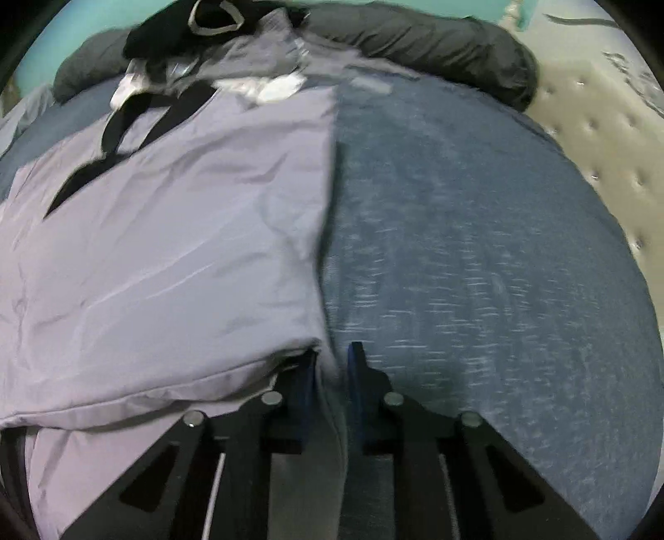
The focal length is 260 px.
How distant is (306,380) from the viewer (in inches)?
3.60

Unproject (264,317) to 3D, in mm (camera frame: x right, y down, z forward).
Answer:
(-32, 15, 120)

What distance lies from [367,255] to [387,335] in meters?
0.060

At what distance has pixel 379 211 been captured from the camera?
0.201 meters

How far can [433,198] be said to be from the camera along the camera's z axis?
218mm

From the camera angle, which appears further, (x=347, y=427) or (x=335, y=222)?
(x=335, y=222)

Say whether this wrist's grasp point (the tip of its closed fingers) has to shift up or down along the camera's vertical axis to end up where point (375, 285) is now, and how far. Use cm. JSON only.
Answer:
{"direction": "up", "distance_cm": 3.6}

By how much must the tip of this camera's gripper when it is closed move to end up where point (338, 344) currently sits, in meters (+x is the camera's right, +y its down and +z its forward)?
(0.004, -0.003, 0.013)

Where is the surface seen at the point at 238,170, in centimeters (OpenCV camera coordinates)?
(-7.5, -9.4, 18.5)

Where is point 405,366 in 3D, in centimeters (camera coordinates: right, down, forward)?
(4.3, 4.7, 13.7)

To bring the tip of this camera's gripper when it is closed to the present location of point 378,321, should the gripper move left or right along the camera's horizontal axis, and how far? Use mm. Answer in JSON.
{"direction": "right", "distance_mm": 28}

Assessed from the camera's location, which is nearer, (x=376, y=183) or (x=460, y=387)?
(x=460, y=387)

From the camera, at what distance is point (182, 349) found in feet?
0.352

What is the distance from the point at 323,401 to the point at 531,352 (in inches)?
6.12

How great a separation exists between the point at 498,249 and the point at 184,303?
0.243 metres

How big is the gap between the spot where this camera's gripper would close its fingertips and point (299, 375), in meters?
0.036

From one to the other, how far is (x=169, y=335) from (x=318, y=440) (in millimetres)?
91

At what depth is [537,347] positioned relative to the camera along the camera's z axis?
14.3cm

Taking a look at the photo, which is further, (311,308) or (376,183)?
(376,183)

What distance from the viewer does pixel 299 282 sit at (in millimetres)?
135

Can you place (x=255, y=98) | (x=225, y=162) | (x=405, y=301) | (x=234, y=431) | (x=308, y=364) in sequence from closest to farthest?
(x=234, y=431) → (x=308, y=364) → (x=405, y=301) → (x=225, y=162) → (x=255, y=98)

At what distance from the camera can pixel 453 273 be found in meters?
0.174

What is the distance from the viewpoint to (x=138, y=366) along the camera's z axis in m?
0.099

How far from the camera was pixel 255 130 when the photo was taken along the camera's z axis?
0.201m

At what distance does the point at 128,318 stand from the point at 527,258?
0.320 metres

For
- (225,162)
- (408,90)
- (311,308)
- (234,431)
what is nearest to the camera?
(234,431)

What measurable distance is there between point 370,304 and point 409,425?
0.097 metres
